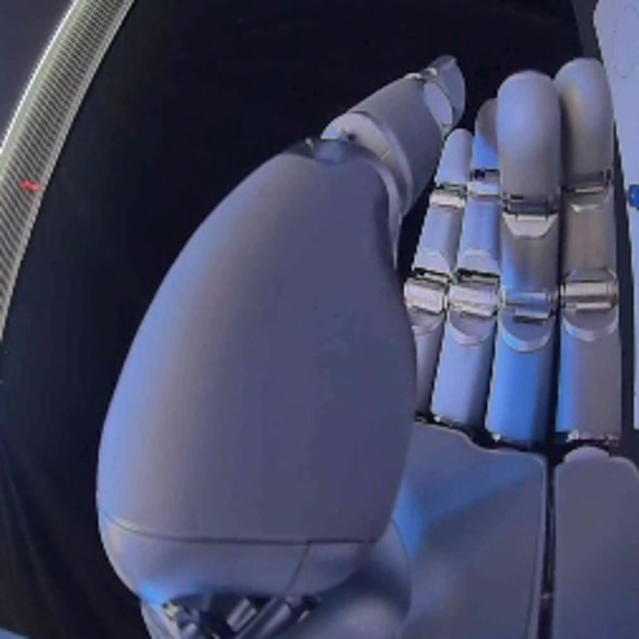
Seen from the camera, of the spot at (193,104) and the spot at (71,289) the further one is the spot at (71,289).
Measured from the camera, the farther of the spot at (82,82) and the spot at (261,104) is the spot at (82,82).
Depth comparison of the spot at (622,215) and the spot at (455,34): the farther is the spot at (455,34).
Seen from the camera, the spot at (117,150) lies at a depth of 1.167 m.
